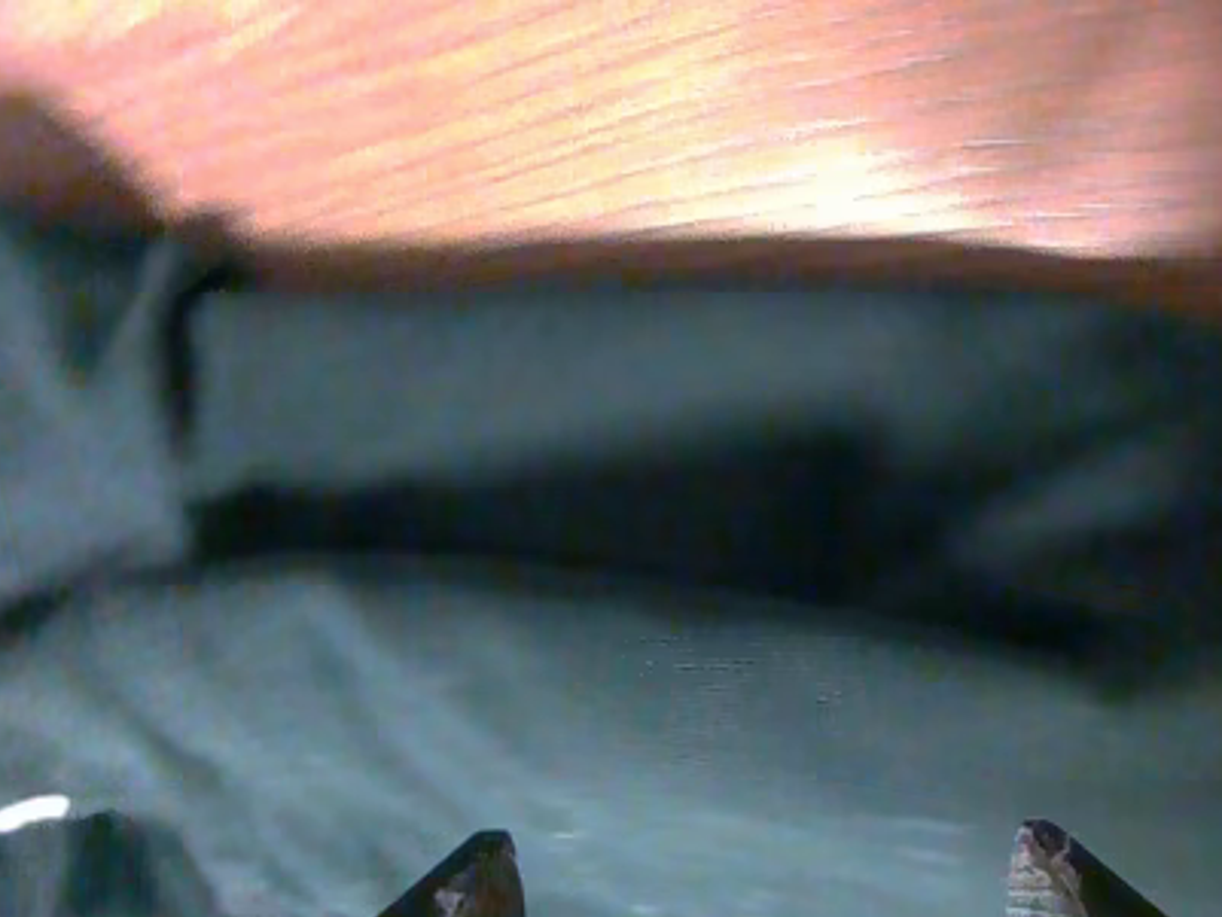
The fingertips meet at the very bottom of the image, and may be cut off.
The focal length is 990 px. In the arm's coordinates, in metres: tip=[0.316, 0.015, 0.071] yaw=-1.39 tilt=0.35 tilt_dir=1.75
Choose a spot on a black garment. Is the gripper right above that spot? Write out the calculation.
Black garment: at (751, 589)
Spot straight below the gripper: (904, 609)
Gap right in the image ≈ -0.025 m
Gap up in the image ≈ -0.002 m
Image right, in the arm's axes = (cos(yaw), sin(yaw)) = (cos(-1.39), sin(-1.39)) = (0.180, -0.984)
Image up, in the arm's axes = (-sin(yaw), cos(yaw)) = (0.984, 0.180)
Move = gap right × image right + gap up × image up = -0.025 × (0.180, -0.984) + (-0.002) × (0.984, 0.180) = (-0.006, 0.024) m
Goal = tip + move = (0.316, 0.015) + (-0.006, 0.024) = (0.310, 0.039) m
Length of the move = √((-0.006)² + 0.024²) = 0.025 m
Lined up (within 0.02 m)? 0.025 ≥ 0.02, so no
